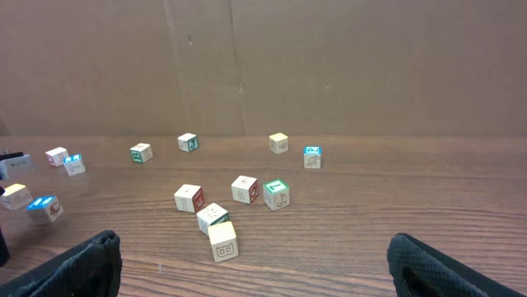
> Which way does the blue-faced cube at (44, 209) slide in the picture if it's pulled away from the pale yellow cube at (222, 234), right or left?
Left.
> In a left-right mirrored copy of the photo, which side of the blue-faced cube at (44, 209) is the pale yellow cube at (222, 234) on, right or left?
Left.
